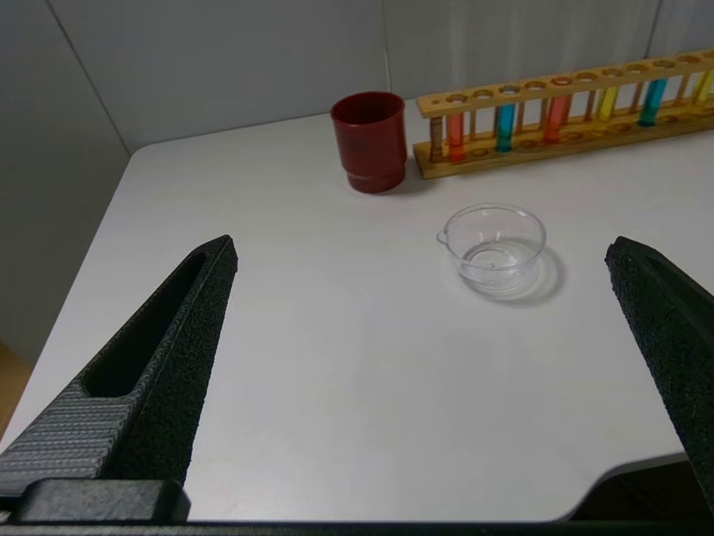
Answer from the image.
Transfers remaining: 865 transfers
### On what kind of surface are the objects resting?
A smooth white tabletop.

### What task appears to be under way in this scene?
The gripper appears to be positioned to handle laboratory-style containers, although the exact task is not clear.

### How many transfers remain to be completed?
There are 865 transfers remaining.

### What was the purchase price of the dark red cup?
The price of the cup cannot be determined from the photo.

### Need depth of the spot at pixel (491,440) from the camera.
32.4 cm.

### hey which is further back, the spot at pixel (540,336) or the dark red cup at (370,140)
The dark red cup at (370,140).

